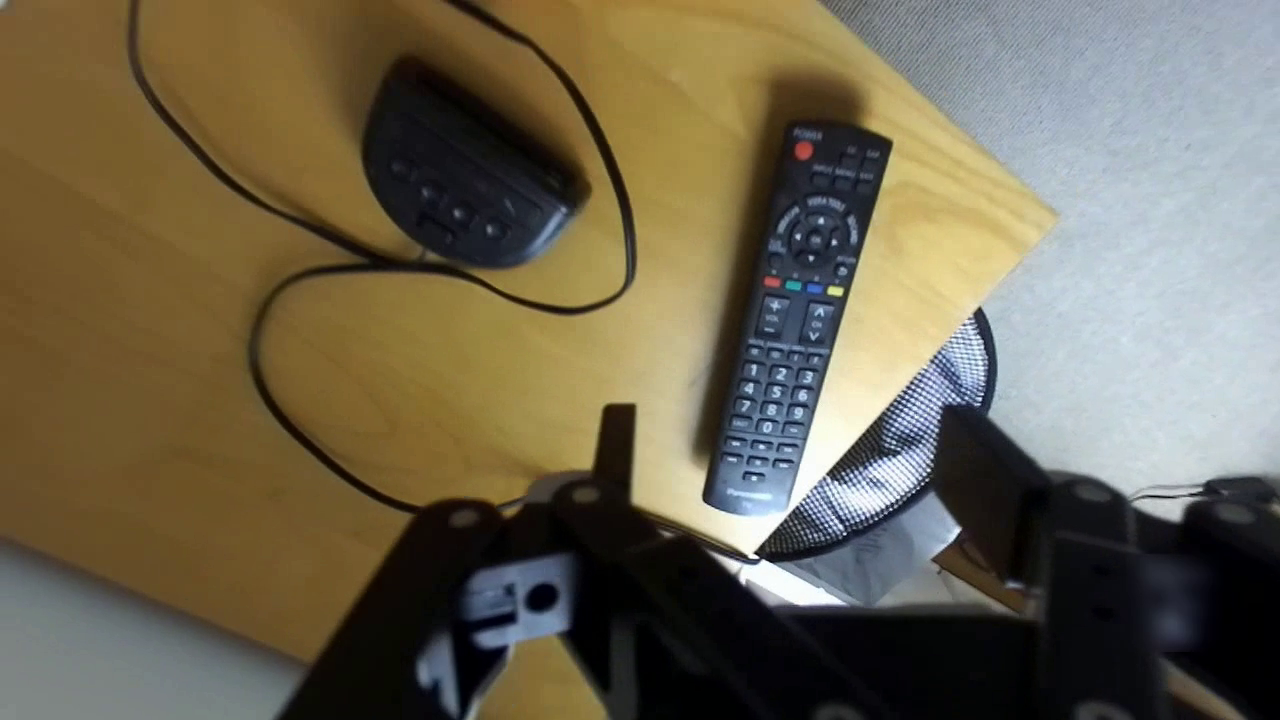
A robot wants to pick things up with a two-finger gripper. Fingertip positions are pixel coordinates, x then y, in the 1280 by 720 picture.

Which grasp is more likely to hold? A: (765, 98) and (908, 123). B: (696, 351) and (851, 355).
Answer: B

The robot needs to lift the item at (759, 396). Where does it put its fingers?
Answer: [[716, 320], [844, 337]]

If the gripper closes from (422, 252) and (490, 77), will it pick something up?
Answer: Yes

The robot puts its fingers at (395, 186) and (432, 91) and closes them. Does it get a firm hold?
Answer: No

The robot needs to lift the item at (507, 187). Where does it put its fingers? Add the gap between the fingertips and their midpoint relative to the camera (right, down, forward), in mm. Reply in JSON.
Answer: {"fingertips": [[413, 250], [517, 94]], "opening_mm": 89, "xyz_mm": [-85, -87, 340]}

